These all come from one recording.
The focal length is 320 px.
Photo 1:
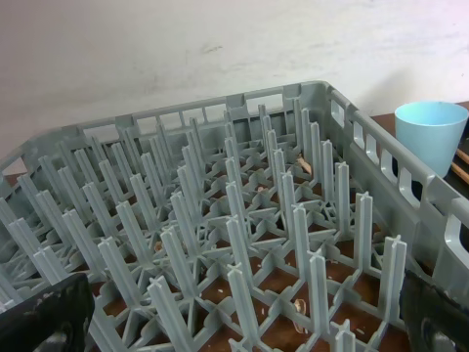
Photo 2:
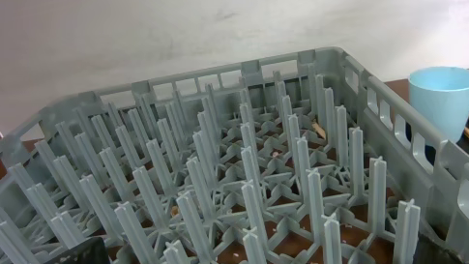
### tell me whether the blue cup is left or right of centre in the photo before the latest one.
right

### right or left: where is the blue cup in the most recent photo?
right

